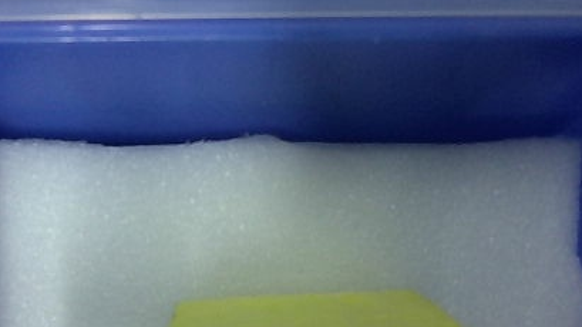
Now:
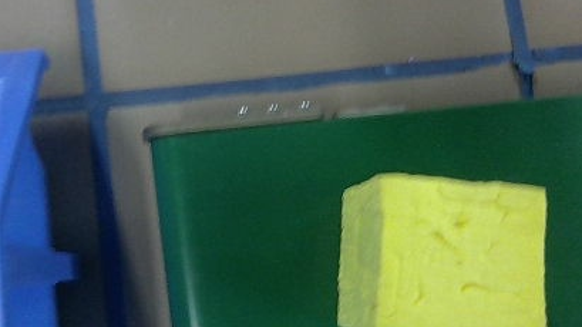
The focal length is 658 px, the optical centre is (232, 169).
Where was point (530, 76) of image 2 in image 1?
out of view
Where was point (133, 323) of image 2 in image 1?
out of view
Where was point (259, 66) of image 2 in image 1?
out of view
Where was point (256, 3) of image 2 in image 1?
out of view
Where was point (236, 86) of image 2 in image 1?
out of view
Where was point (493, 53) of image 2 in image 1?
out of view
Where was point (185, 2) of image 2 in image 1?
out of view
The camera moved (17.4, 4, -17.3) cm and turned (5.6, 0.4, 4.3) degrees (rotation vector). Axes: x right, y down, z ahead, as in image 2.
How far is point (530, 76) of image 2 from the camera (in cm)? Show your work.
In image 1: out of view, so can't triangulate
Depth ≈ 37.4 cm
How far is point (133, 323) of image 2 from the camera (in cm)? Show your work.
In image 1: out of view, so can't triangulate
Depth ≈ 35.9 cm
